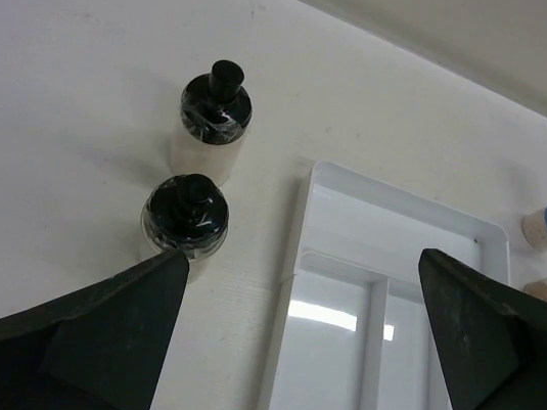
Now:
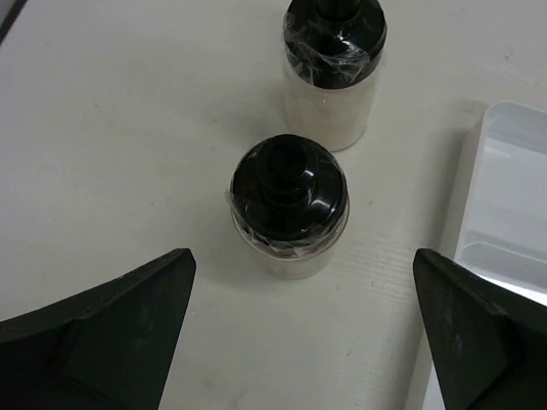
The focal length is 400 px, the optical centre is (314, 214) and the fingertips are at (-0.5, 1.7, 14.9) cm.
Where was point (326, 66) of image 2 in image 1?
[213, 131]
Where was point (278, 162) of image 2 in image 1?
[192, 190]
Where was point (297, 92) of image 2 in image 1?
[184, 144]
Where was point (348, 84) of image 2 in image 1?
[225, 142]
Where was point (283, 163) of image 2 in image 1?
[195, 191]
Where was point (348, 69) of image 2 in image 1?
[227, 133]
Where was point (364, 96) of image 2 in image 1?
[232, 151]
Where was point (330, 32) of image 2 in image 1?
[215, 108]
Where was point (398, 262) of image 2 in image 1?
[256, 270]
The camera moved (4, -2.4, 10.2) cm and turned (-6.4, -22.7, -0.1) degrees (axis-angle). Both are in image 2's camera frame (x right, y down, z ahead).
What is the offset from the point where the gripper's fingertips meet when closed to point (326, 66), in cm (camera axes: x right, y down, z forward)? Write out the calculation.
Same point in image 1: (213, 131)
Lens distortion: small
Without the rotation = (213, 131) rotated by (6.4, 22.7, 0.1) degrees = (374, 85)
Parallax in x = 374 - 326 = 48 px
Pixels from centre = 374 - 314 = 60 px
Depth = (focal length * move right - pixels from centre * move ahead) / parallax = (400 * 4 - 60 * 10.2) / 48 = (1600 - 612) / 48 = 988 / 48 = 20.6 cm
Right of the camera = (x - centre x) * depth / focal length = (326 - 314) * 20.6 / 400 = 0.6 cm
Down from the camera = (y - centre y) * depth / focal length = (66 - 214) * 20.6 / 400 = -7.6 cm
Offset = (right, down, depth) - fingertips = (0.6, -7.6, 20.6) - (-0.5, 1.7, 14.9) = (1.1, -9.3, 5.7) cm
Between the fingers? no
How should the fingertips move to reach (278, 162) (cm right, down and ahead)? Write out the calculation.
Same point in image 1: (192, 190)
Lens distortion: small
Without the rotation = (192, 190) rotated by (6.4, 22.7, 0.1) degrees = (354, 146)
Parallax in x = 354 - 278 = 76 px
Pixels from centre = 354 - 314 = 40 px
Depth = (focal length * move right - pixels from centre * move ahead) / parallax = (400 * 4 - 40 * 10.2) / 76 = (1600 - 408) / 76 = 1192 / 76 = 15.7 cm
Right of the camera = (x - centre x) * depth / focal length = (278 - 314) * 15.7 / 400 = -1.4 cm
Down from the camera = (y - centre y) * depth / focal length = (162 - 214) * 15.7 / 400 = -2.0 cm
Offset = (right, down, depth) - fingertips = (-1.4, -2.0, 15.7) - (-0.5, 1.7, 14.9) = (-0.9, -3.7, 0.8) cm
Between the fingers? no
